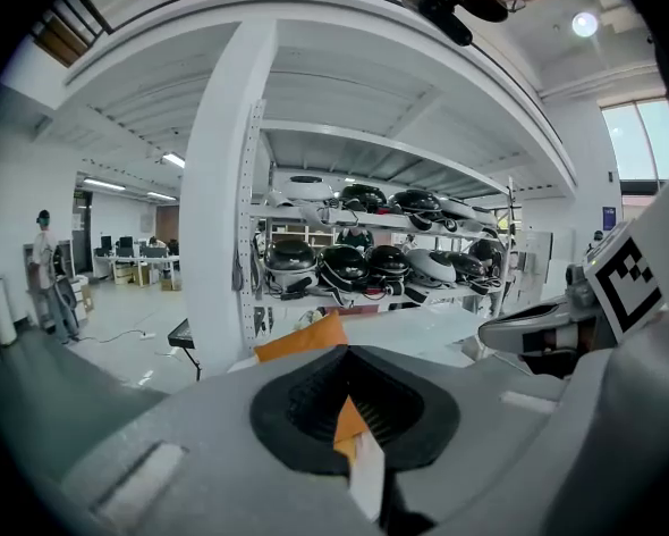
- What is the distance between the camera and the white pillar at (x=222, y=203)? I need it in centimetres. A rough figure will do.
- 59 centimetres
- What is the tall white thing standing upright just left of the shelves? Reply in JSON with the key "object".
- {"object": "pillar"}
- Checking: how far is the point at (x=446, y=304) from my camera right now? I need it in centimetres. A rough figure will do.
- 169 centimetres
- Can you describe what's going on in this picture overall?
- This is a wide, fisheye view of a bright indoor workspace with white walls and an upper level overhead. A metal rack in the middle holds rows of rounded black and white devices, and a pale surface with a black recessed piece fills the foreground. On the left, a person stands near the wall, with desks and monitors farther back.
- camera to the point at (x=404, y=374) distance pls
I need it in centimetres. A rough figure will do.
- 7 centimetres
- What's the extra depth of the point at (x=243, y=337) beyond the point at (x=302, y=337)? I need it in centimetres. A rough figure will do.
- 13 centimetres
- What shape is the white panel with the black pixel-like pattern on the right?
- It looks square, and it's tilted.
